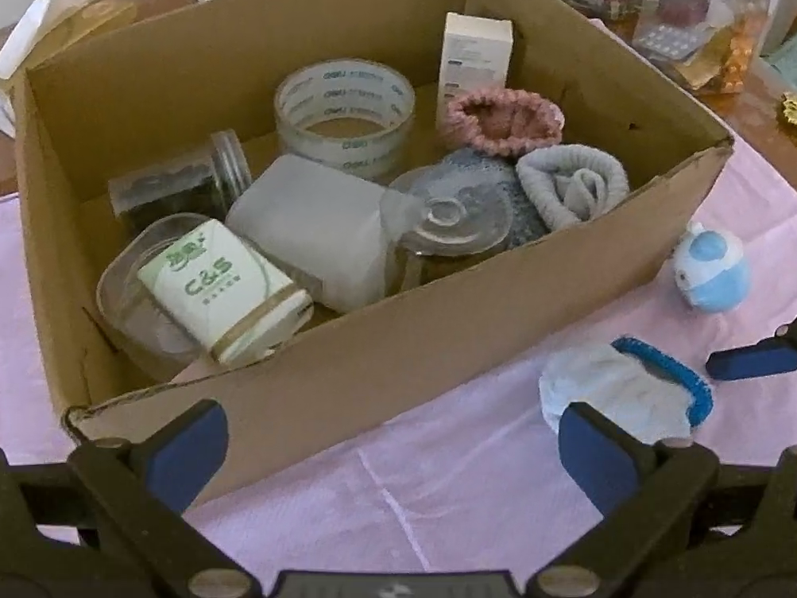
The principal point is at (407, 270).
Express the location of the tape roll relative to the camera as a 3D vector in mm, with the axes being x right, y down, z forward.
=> -28, -100, 388
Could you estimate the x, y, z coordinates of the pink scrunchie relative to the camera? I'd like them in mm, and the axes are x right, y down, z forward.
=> 63, -80, 308
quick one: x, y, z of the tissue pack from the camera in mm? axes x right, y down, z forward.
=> -65, 10, 228
